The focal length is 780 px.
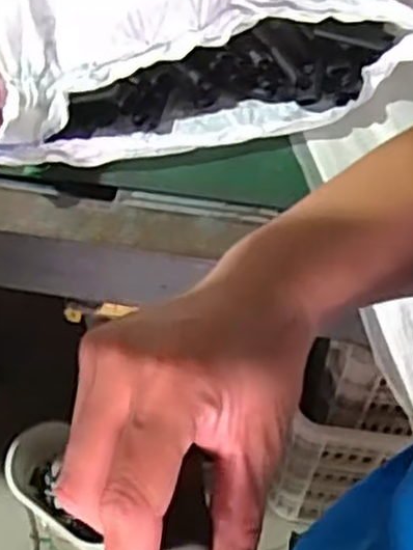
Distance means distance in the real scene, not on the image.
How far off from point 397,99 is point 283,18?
0.145m

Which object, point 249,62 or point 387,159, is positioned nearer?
point 387,159

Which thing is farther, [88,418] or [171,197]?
[171,197]

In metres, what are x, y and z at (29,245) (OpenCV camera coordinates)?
(-0.158, -0.026, 0.687)

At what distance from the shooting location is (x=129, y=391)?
271 millimetres

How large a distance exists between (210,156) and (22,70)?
0.198 m

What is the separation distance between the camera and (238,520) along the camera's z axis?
0.274m

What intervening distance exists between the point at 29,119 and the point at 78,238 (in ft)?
0.372

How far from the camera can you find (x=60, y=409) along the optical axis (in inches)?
56.02

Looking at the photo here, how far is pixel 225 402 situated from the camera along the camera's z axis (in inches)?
10.78

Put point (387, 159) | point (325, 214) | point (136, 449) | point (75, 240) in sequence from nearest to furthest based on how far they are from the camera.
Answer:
point (136, 449), point (325, 214), point (387, 159), point (75, 240)

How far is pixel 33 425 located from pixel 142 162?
2.638 ft

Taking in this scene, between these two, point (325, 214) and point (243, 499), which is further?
point (325, 214)

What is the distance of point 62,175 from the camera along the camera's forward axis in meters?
0.729

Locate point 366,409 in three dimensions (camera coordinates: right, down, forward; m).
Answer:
(0.218, 0.180, 1.124)

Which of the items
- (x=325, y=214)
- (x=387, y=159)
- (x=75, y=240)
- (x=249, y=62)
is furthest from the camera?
(x=249, y=62)

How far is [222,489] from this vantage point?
0.280m

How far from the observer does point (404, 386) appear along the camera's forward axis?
2.173 ft

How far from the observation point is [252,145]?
2.458 feet

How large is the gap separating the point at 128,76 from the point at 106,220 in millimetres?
152

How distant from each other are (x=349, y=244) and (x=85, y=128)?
459mm

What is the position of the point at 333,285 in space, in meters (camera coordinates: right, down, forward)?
(0.051, 0.004, 0.323)

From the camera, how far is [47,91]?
28.26 inches
